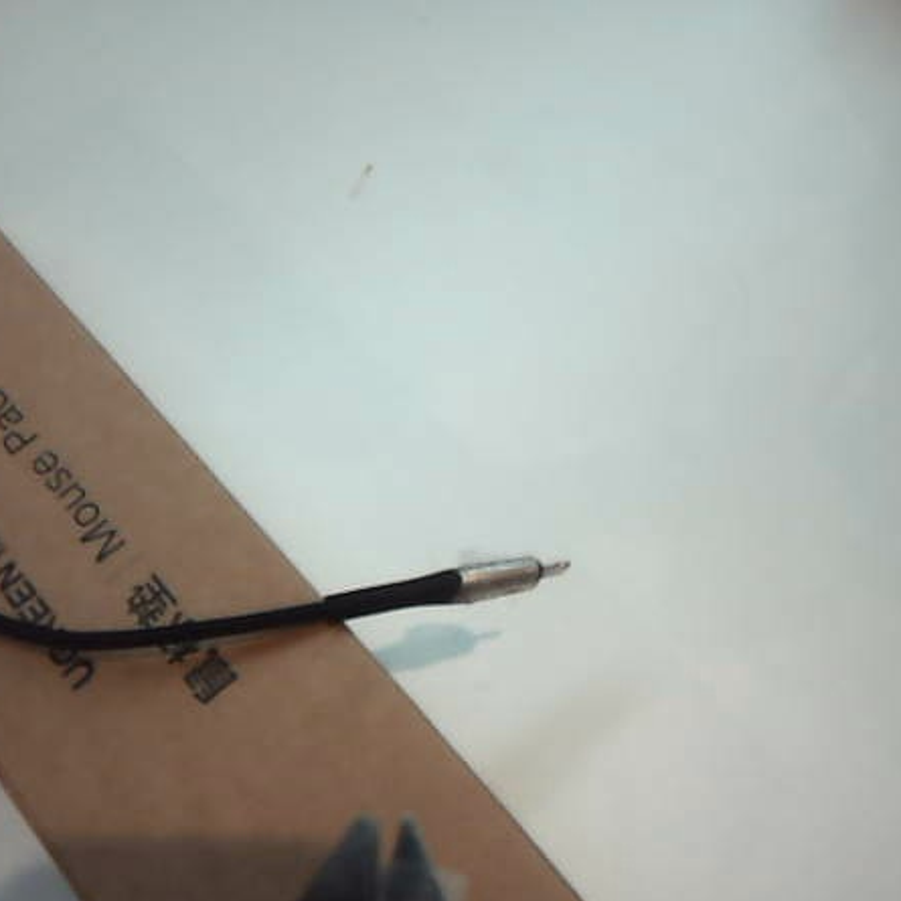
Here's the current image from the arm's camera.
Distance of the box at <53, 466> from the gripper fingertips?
approx. 13.4 cm

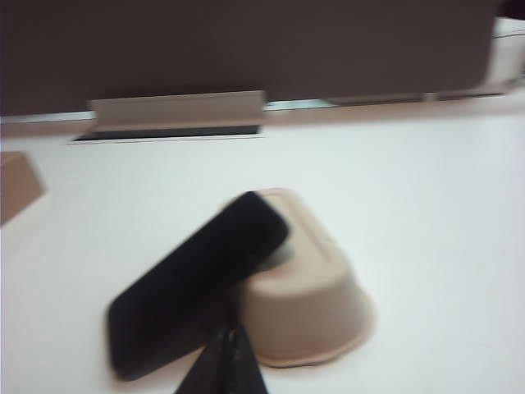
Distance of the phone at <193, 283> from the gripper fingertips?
approx. 18.9 cm

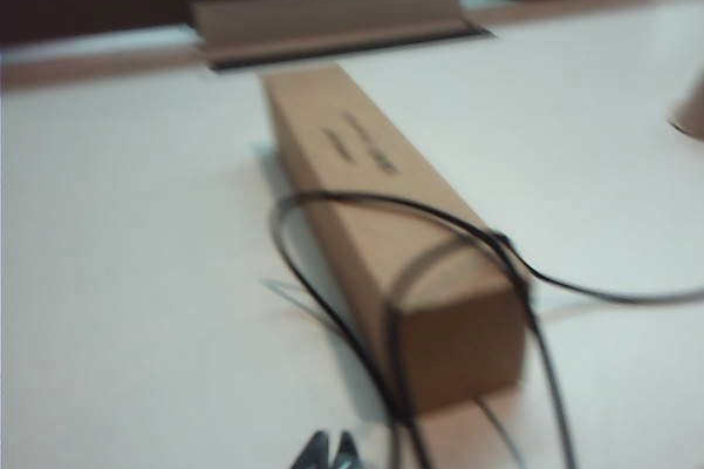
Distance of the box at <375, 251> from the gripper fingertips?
approx. 15.3 cm

